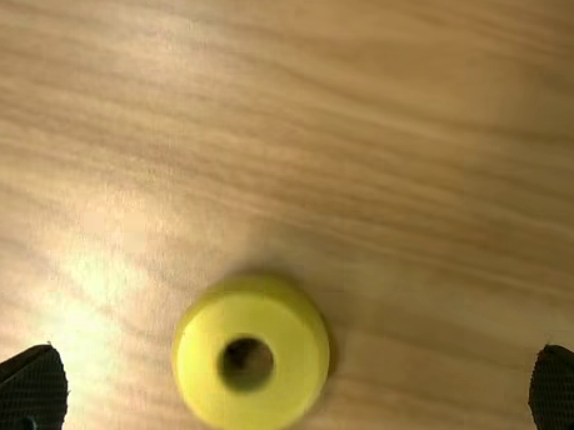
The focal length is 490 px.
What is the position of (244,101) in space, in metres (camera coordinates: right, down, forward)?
(-0.014, -0.038, 0.161)

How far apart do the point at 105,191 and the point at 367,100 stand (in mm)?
92

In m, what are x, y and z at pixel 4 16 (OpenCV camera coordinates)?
(-0.096, -0.067, 0.162)

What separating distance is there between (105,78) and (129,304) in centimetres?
7.7

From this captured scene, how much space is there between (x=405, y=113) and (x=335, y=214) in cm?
4.1

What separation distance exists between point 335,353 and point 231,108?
3.49 inches

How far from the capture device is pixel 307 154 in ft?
0.53

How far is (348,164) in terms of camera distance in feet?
0.53

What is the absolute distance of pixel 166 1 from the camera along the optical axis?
16.0 centimetres

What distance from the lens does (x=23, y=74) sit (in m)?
0.16

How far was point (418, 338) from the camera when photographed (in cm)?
16.2

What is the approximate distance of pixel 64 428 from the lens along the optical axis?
0.17 m

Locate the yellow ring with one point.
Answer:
(250, 356)

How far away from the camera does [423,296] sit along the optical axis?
0.16 meters

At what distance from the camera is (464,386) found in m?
0.16
